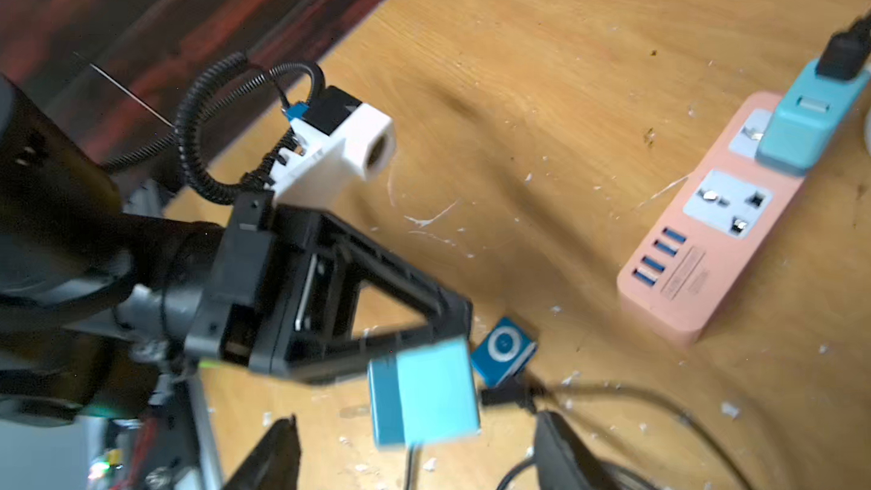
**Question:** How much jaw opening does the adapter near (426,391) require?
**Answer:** approximately 0.040 m

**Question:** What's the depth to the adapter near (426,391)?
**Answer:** approximately 0.154 m

